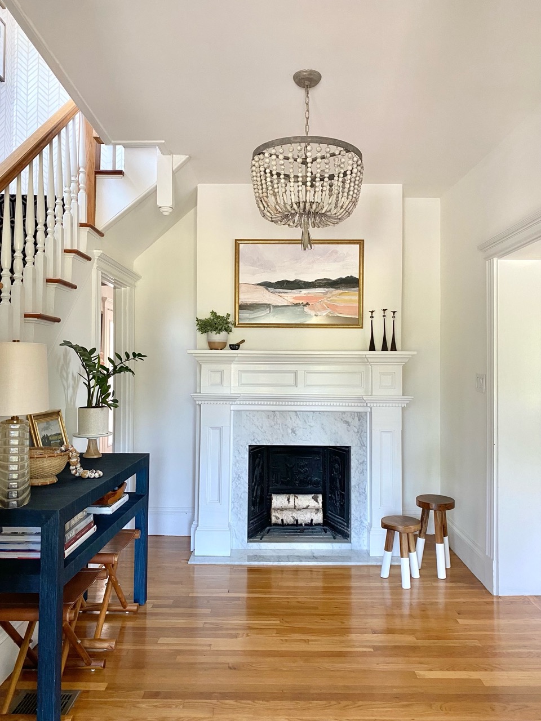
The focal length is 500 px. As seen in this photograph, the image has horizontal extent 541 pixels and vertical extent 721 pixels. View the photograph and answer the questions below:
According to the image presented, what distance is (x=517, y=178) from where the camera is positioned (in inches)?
118

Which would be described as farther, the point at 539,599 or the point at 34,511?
the point at 539,599

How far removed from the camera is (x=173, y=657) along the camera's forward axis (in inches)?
96.4

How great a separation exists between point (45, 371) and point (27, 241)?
0.98 meters

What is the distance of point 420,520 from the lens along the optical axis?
11.8 ft

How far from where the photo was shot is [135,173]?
3393 millimetres

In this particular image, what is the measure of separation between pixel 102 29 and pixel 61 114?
3.16 ft

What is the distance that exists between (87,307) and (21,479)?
166 cm

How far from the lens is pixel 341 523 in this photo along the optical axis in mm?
4086

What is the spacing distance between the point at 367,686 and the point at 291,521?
6.43 ft

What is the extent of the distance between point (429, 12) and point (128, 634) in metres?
3.21

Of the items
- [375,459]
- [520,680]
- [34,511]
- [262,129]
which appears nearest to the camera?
[34,511]

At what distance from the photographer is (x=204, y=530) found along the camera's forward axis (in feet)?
12.5

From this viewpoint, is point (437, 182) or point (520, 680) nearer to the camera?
point (520, 680)

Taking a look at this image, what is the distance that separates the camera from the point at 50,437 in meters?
2.59

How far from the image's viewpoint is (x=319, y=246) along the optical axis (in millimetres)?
4062

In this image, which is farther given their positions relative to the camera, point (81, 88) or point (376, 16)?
point (81, 88)

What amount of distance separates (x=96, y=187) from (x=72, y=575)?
8.16 ft

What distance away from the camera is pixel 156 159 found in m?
3.43

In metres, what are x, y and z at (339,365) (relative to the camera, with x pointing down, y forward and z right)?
(0.04, 3.94, 0.54)

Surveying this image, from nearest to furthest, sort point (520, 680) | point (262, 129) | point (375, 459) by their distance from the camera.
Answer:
point (520, 680), point (262, 129), point (375, 459)

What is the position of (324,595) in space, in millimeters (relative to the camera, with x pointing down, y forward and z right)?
(1477, 3172, 342)

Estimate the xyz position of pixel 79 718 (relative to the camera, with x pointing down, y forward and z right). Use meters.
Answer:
(1.44, 2.02, -0.76)
